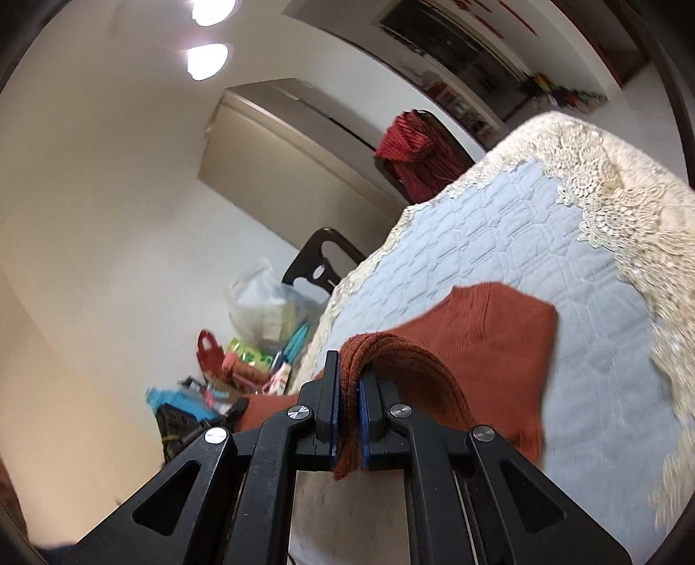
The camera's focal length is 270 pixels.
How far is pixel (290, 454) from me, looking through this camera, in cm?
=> 6.1
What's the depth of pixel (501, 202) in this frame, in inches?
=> 12.6
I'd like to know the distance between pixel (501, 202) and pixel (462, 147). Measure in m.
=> 0.720
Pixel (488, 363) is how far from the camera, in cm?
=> 18.8
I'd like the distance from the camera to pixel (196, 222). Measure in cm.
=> 122.0
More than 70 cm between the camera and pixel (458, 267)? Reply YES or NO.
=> NO
